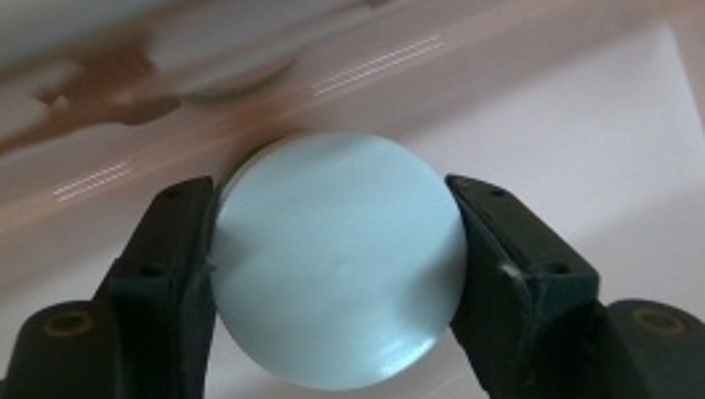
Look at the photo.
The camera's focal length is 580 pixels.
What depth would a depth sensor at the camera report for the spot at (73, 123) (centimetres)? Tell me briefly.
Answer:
The spot at (73, 123) is at a depth of 13cm.
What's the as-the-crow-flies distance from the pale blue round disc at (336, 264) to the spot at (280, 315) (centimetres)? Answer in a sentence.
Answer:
A straight line from the pale blue round disc at (336, 264) to the spot at (280, 315) would be 1cm long.
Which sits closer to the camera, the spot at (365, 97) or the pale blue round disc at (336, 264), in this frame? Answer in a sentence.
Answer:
Between the pale blue round disc at (336, 264) and the spot at (365, 97), the nearer to the camera turns out to be the pale blue round disc at (336, 264).
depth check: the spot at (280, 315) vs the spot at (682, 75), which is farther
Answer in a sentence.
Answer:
From the camera's viewpoint, the farther of the spot at (280, 315) and the spot at (682, 75) is the spot at (682, 75).
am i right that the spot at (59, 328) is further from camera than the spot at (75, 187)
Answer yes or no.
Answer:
No
